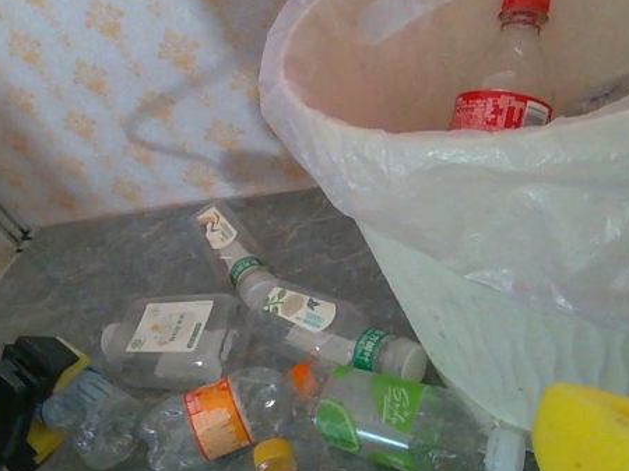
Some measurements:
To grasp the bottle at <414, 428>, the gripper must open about 6.1 cm.
